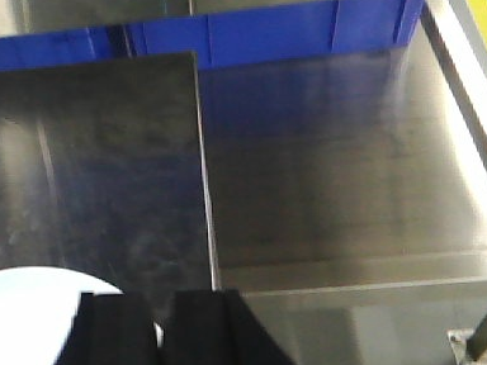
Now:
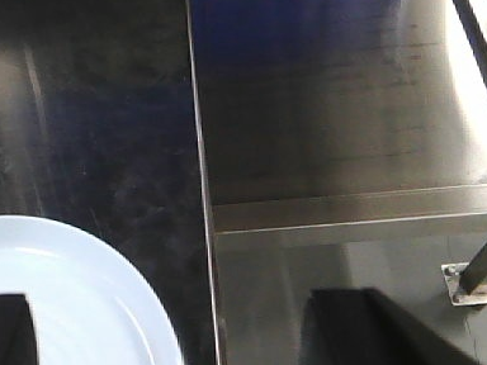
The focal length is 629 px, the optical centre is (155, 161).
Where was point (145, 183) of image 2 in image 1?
[157, 239]
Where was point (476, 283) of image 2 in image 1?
[482, 350]
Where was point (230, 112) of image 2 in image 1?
[237, 181]
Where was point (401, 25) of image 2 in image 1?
[399, 102]
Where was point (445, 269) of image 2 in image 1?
[452, 336]
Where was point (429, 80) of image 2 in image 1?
[426, 152]
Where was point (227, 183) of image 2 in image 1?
[235, 248]
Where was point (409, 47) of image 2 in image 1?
[407, 121]
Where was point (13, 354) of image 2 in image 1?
on the gripper
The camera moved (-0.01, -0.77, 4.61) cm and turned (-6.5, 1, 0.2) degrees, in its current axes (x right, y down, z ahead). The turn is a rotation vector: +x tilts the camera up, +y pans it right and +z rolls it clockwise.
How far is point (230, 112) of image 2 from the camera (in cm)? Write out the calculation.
Same point in image 1: (237, 181)
Lens distortion: small
Without the rotation = (237, 181) rotated by (6.5, -1, -0.2) degrees = (226, 109)
Disparity in x = 226 − 230 = -4 px, too small to triangulate
Depth ≈ 89.7 cm
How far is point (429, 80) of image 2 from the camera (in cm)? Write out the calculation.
Same point in image 1: (426, 152)
Lens distortion: small
Without the rotation = (426, 152) rotated by (6.5, -1, -0.2) degrees = (415, 80)
Disparity in x = 415 − 429 = -14 px
Pixels from centre = 415 − 155 = 260 px
Depth = (focal length × move right − pixels from centre × move ahead) / disparity = (629 × (-0.01) − 260 × 4.61) / (-14) = (-6.29 − 1198.6) / (-14) = -1204.89 / (-14) = 86.1 cm
